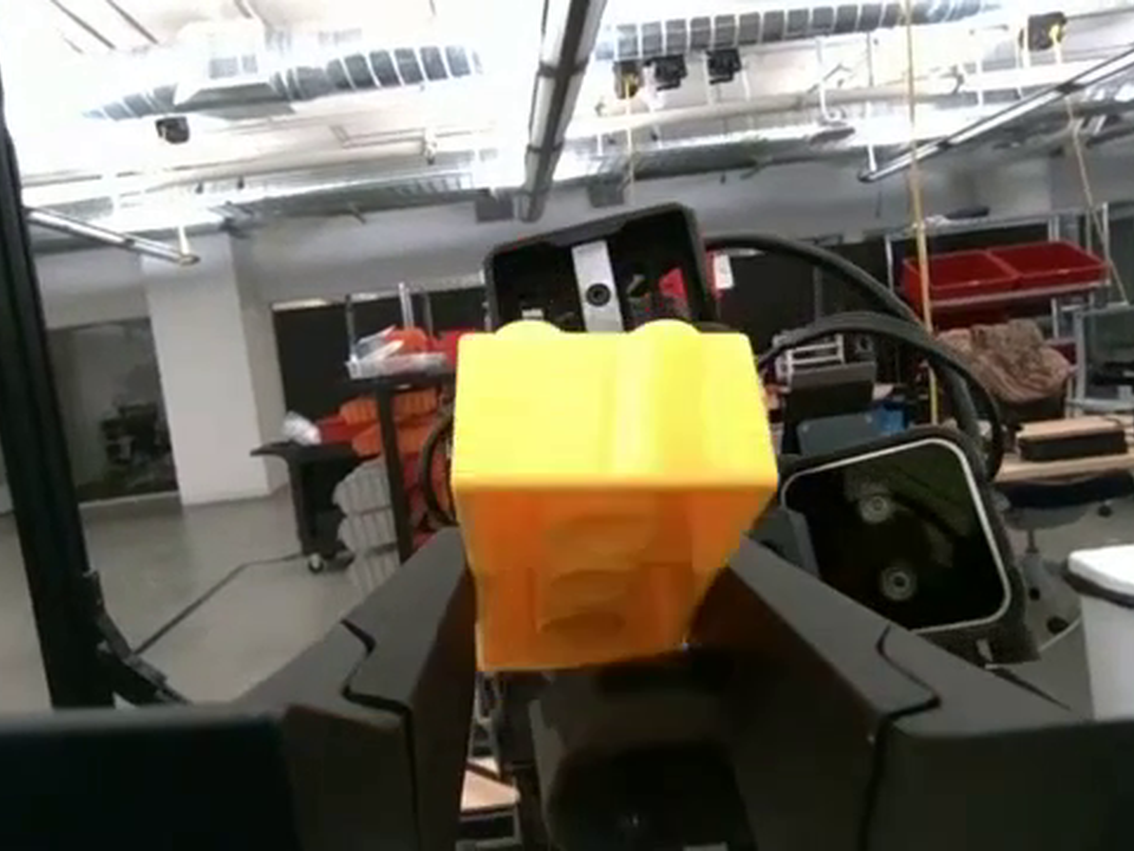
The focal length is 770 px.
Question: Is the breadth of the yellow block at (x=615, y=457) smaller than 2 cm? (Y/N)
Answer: N.

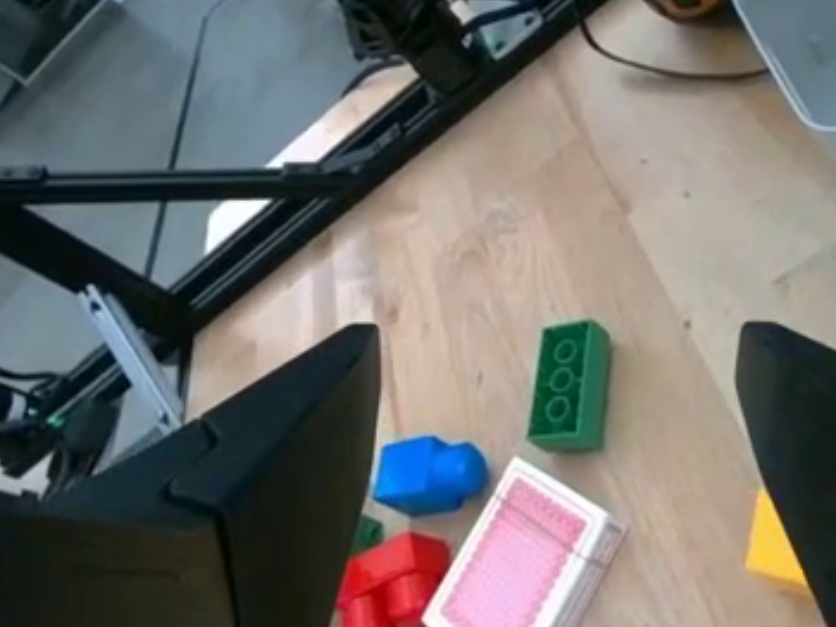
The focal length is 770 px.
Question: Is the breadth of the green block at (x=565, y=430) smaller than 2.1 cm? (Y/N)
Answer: N.

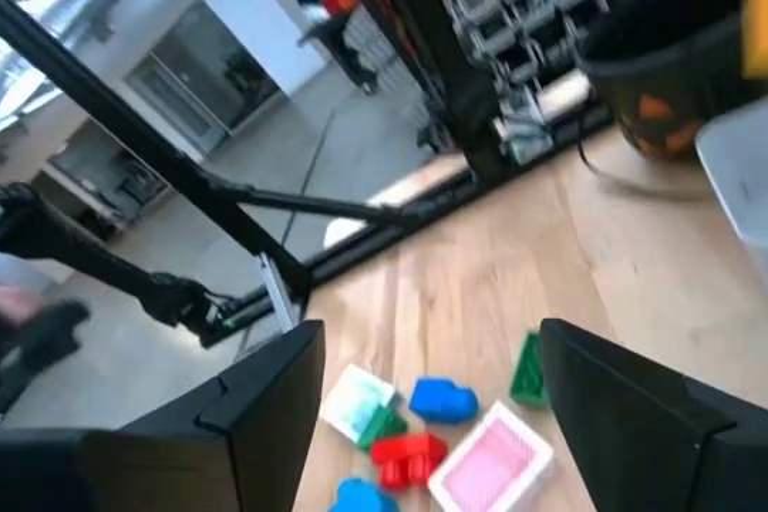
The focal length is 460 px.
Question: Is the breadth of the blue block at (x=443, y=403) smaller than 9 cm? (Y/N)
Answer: Y.

